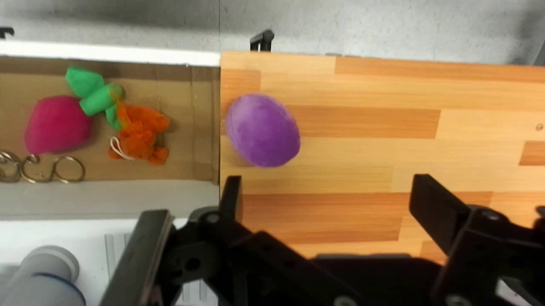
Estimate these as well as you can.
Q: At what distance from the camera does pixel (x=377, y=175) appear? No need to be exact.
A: 33 centimeters
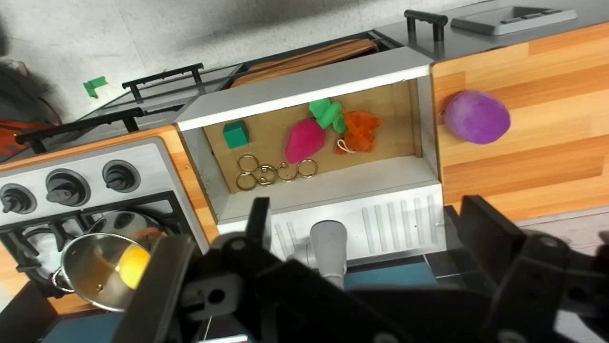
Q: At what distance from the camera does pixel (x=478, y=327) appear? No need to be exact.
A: 8 centimeters
